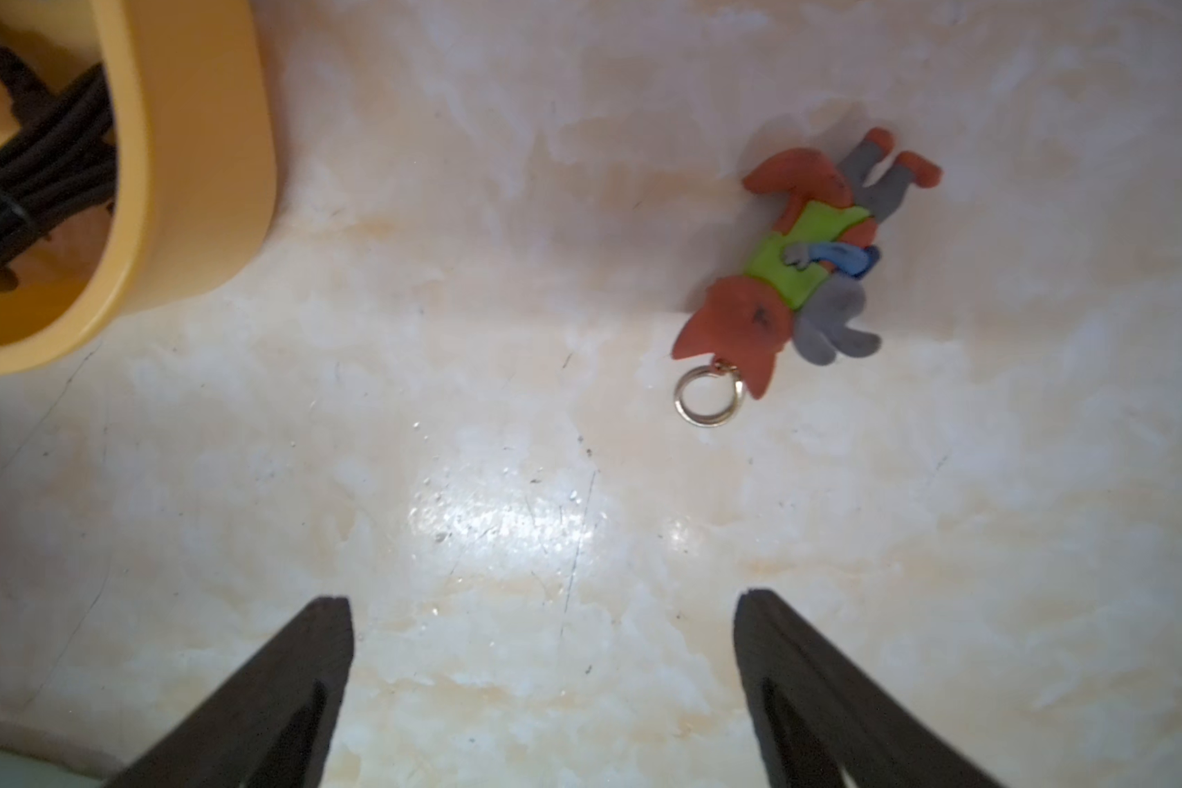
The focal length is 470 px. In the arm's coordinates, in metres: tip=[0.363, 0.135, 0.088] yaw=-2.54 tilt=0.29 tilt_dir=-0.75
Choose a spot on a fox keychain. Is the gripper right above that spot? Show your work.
Fox keychain: pixel (797, 293)
Where the gripper would land: (552, 472)
Error right in the image ≈ 0.070 m
Error up in the image ≈ 0.063 m
Image right, in the arm's axes = (cos(yaw), sin(yaw)) = (cos(-2.54), sin(-2.54)) = (-0.824, -0.566)
Image up, in the arm's axes = (-sin(yaw), cos(yaw)) = (0.566, -0.824)
Move = error right * image right + error up * image up = 0.070 * (-0.824, -0.566) + 0.063 * (0.566, -0.824) = (-0.022, -0.092) m
Goal = tip + move = (0.363, 0.135) + (-0.022, -0.092) = (0.341, 0.043) m
Distance to move = sqrt((-0.022)^2 + (-0.092)^2) = 0.095 m
Lined up (within 0.02 m)? 0.095 >= 0.02, so no
